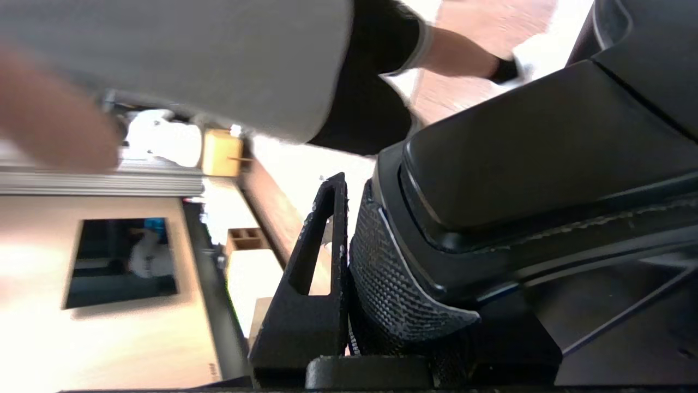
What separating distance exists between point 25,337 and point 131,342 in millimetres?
542

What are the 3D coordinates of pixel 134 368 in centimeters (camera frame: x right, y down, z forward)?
(-126.2, 103.9, 208.2)

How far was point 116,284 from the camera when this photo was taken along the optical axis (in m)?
2.560

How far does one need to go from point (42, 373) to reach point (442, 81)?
8.530ft

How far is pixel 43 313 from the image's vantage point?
7.121 ft

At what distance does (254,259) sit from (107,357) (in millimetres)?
1172

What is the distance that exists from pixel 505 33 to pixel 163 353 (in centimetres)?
256.6

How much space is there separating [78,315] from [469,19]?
2841mm

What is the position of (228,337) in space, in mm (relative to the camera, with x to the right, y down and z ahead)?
(-838, 1011, 2508)

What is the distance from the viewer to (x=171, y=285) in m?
2.727

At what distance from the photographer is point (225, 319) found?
262.6 cm

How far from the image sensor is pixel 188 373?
7.103ft

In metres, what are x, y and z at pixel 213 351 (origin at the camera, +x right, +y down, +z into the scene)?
(-0.885, 1.045, 2.349)

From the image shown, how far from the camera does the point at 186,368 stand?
2187 millimetres

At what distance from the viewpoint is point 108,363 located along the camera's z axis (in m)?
2.060

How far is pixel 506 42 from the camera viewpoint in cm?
132.4

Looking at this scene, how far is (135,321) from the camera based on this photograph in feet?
7.725

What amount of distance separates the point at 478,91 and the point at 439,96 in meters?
0.245
